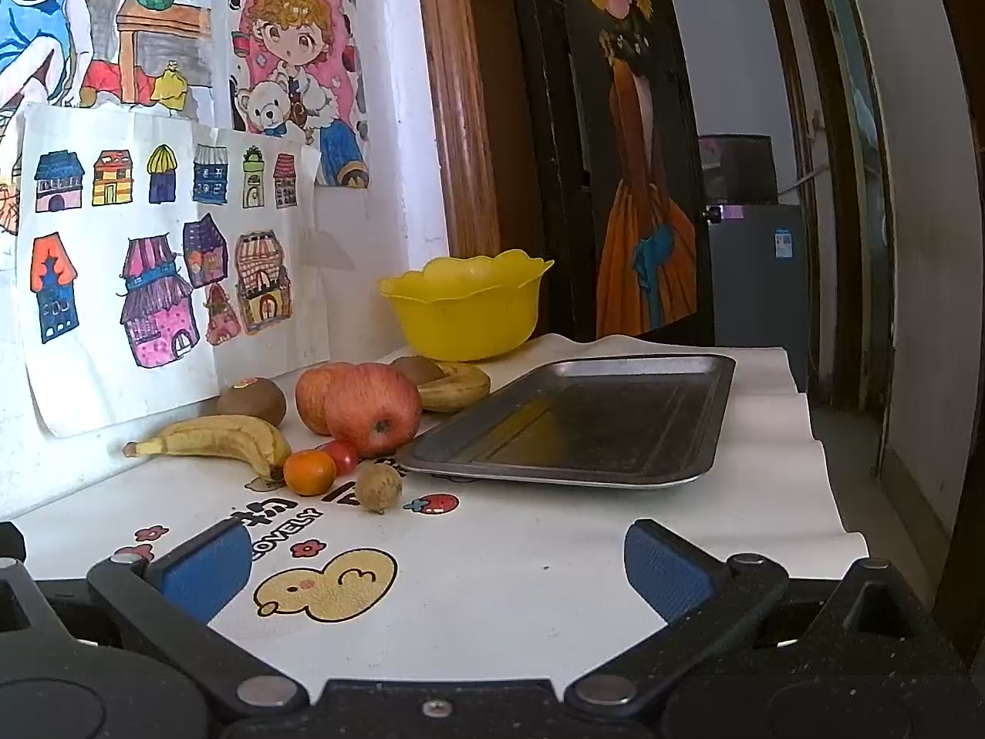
the metal tray distance from viewpoint:
42.5 cm
estimated width of the big red apple at <373, 409>:
6.7 cm
nearer to lens (the big red apple at <373, 409> / the yellow bowl):
The big red apple
